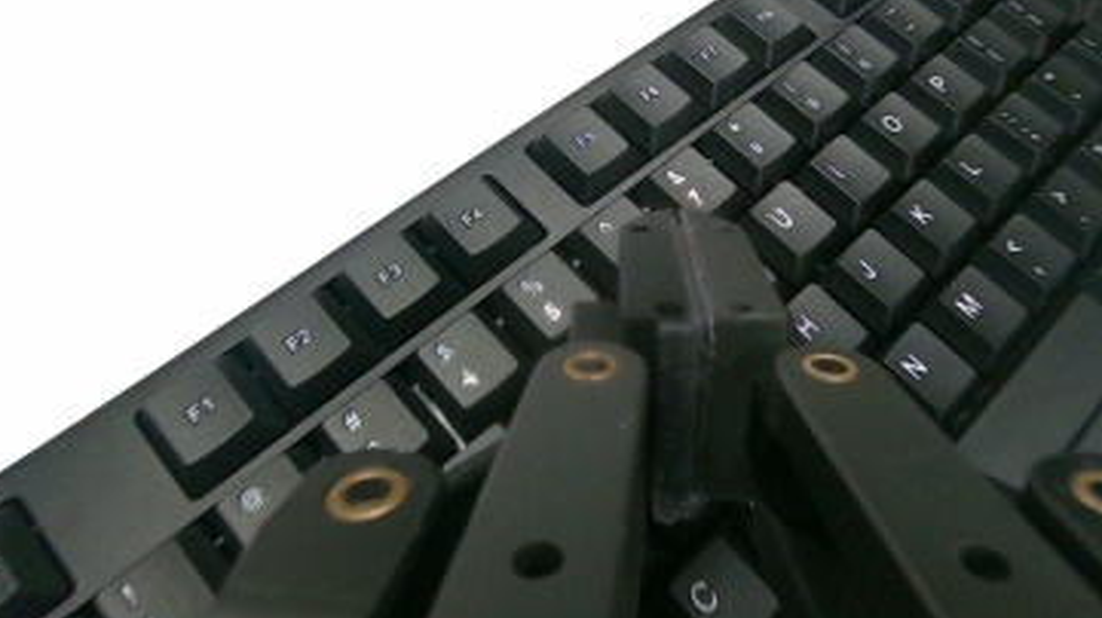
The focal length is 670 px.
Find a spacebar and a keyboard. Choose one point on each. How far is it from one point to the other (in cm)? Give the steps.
Spacebar: pixel (1027, 429), depth: about 12.0 cm
Keyboard: pixel (971, 133), depth: about 15.0 cm
Offset across the image: about 6.3 cm
Depth offset = 15.0 - 12.0 = 3.0 cm
Distance = sqrt(offset across the image^2 + depth offset^2) = sqrt(6.3^2 + 3.0^2) = 7.0 cm
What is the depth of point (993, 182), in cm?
14.2
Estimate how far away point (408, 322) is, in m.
0.12
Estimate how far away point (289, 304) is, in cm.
11.8
